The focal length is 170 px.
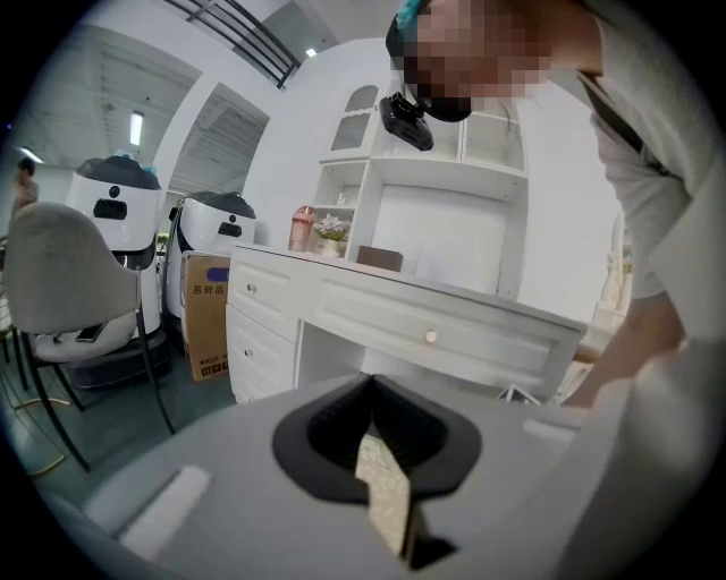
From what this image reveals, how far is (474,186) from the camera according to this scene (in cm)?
67.1

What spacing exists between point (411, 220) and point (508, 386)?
0.841 meters

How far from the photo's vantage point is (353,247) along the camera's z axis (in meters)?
0.779

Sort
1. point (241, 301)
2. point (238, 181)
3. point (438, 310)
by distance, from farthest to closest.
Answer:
1. point (238, 181)
2. point (241, 301)
3. point (438, 310)

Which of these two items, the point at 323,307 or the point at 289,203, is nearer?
the point at 323,307

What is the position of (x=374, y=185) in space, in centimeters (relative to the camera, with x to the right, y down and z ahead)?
(3.7, -53.4, 79.7)

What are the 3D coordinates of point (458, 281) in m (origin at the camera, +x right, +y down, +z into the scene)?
(0.450, -0.037, 0.786)

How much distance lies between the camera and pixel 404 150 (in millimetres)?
847

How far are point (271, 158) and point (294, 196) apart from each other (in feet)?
2.263

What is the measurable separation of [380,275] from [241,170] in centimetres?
479.6

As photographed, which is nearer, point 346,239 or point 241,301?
point 241,301

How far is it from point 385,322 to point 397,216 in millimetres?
749

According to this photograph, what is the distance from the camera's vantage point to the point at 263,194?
4.332 feet

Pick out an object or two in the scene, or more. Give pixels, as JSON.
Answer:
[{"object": "cardboard box", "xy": [207, 317]}, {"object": "grey chair", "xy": [62, 272]}]

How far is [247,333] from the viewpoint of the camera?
49.8cm

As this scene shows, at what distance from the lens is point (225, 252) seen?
3.024ft

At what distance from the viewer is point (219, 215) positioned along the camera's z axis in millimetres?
822

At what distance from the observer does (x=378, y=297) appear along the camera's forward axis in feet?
1.067
